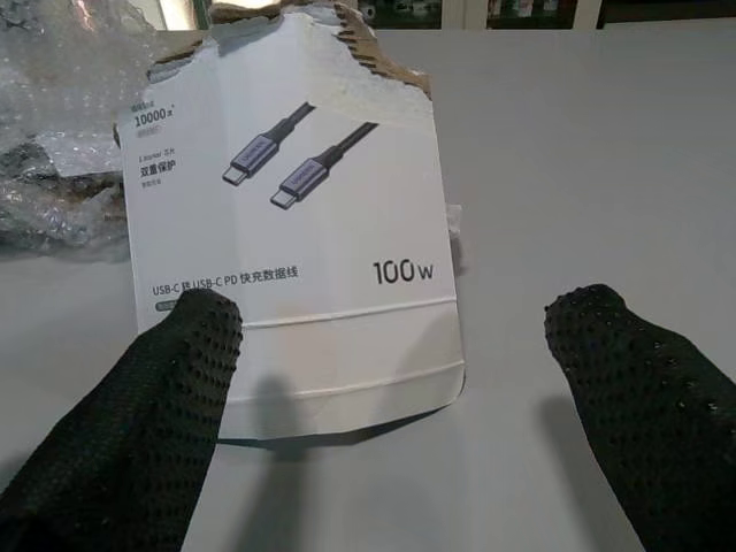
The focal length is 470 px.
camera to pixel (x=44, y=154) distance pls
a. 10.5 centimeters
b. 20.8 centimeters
b
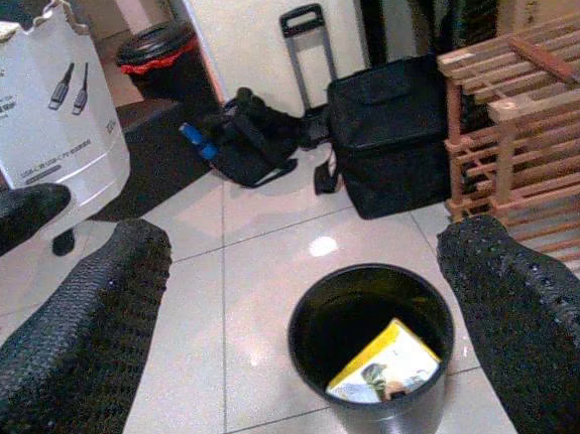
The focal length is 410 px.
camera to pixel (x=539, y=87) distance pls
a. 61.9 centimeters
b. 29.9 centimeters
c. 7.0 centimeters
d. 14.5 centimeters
a
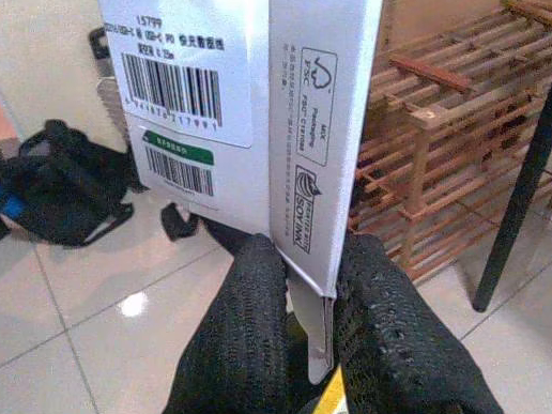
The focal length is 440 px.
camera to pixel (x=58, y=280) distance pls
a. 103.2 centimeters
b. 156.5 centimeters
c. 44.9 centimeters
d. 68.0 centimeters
a
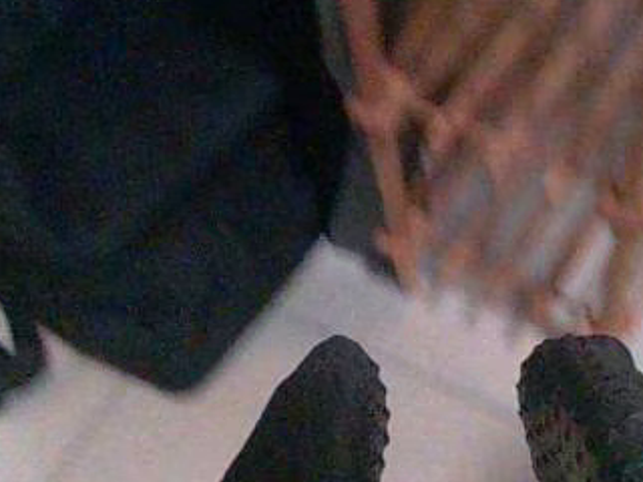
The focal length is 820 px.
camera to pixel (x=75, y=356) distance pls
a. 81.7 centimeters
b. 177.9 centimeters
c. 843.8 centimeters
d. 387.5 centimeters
a
